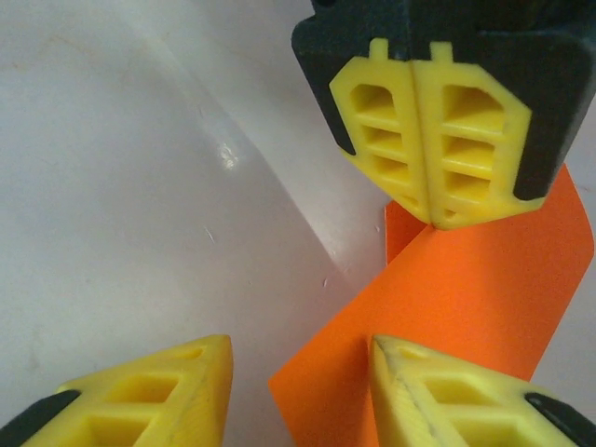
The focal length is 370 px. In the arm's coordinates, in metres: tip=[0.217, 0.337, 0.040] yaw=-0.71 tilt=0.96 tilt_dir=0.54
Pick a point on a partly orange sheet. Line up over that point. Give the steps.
Partly orange sheet: at (480, 293)
Spot straight below the gripper: (301, 354)
Gap right in the picture ≈ 0.076 m
Gap up in the picture ≈ 0.025 m
Picture right, in the arm's axes = (cos(yaw), sin(yaw)) = (cos(-0.71), sin(-0.71)) = (0.758, -0.652)
Picture up, in the arm's axes = (-sin(yaw), cos(yaw)) = (0.652, 0.758)
Move = gap right × picture right + gap up × picture up = 0.076 × (0.758, -0.652) + 0.025 × (0.652, 0.758) = (0.074, -0.031) m
New position = tip + move = (0.217, 0.337) + (0.074, -0.031) = (0.291, 0.306) m
Distance to move = √(0.074² + (-0.031)²) = 0.080 m
Lined up before the move (within 0.02 m)? 0.080 ≥ 0.02, so no
